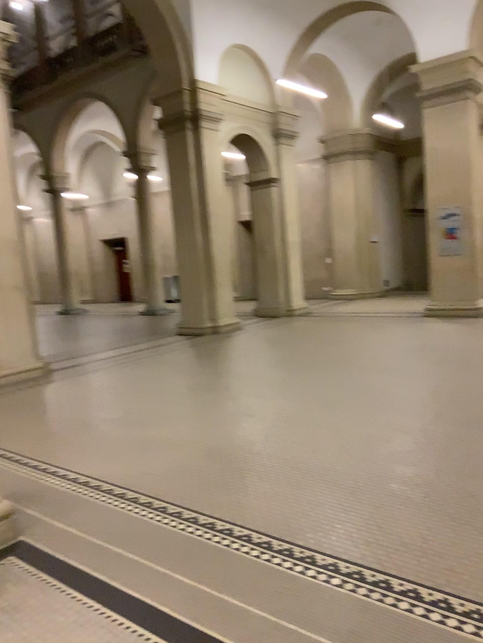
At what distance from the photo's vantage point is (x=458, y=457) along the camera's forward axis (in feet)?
11.6

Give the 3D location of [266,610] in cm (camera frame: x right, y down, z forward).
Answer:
(11, 120, 217)

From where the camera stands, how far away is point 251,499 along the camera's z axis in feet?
10.3

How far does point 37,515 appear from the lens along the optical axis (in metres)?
3.18

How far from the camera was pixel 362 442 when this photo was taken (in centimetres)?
394

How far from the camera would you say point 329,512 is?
2918 millimetres

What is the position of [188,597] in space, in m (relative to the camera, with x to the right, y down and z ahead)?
(-0.22, 1.21, 2.28)

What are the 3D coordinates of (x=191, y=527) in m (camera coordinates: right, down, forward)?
(-0.27, 1.15, 2.88)

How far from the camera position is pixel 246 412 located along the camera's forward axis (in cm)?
489

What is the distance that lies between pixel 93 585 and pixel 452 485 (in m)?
2.06

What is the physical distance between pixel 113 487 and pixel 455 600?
2.16m

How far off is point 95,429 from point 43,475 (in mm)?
880

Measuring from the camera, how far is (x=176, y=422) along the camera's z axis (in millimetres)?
4738

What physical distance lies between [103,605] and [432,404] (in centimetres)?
330

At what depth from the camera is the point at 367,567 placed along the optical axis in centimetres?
238

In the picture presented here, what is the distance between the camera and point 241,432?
438 centimetres
